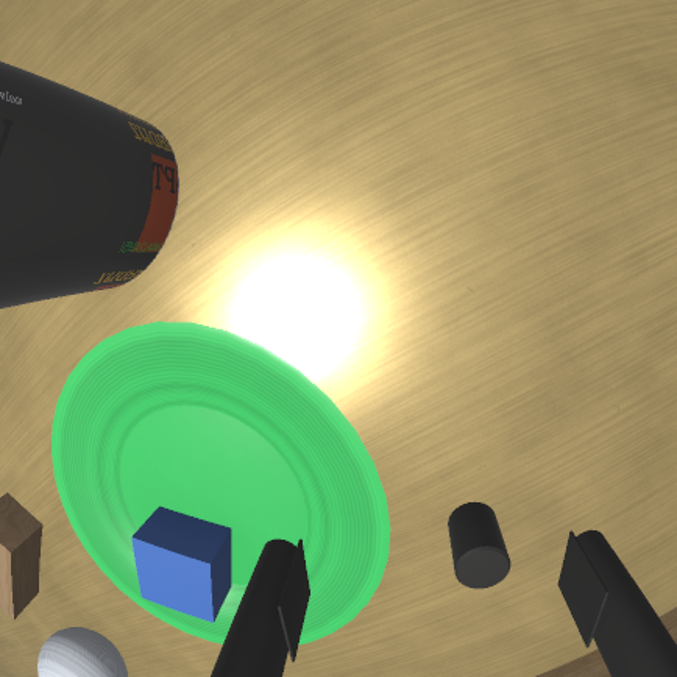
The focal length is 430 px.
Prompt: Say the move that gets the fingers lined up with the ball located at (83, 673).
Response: 20.3 cm left, 13.9 cm down

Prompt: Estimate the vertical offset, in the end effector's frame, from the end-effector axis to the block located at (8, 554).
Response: 6.1 cm down

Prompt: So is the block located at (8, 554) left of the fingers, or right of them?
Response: Left

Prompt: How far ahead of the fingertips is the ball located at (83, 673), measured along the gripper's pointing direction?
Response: Approximately 3.2 cm

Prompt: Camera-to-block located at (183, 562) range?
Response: Approximately 15.3 cm

